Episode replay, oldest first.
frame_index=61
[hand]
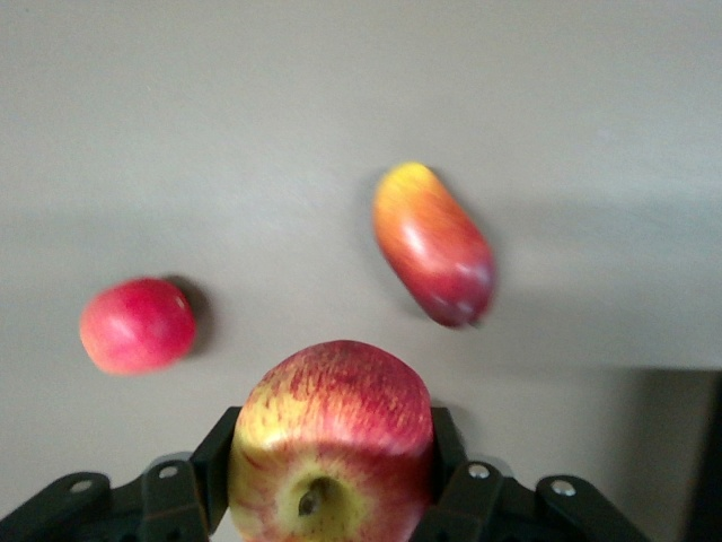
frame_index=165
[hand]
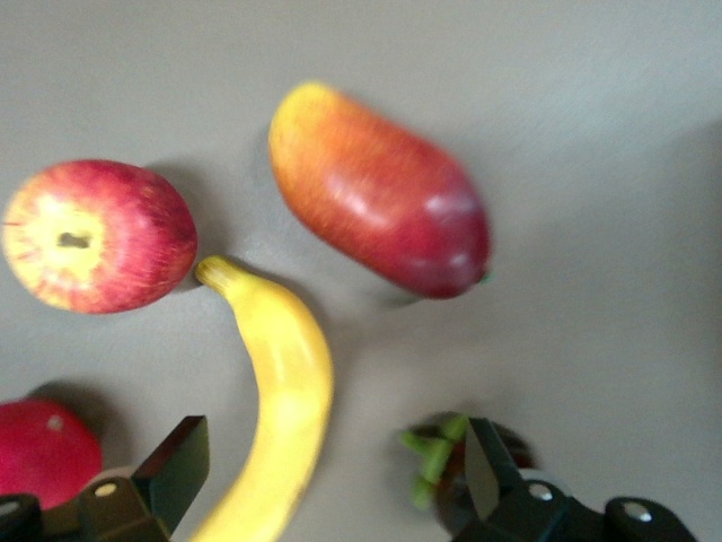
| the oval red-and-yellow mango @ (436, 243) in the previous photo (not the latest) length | 11.7 centimeters. |
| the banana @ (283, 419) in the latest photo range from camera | 21.3 centimeters. |
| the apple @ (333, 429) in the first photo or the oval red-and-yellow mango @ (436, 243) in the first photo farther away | The oval red-and-yellow mango. |
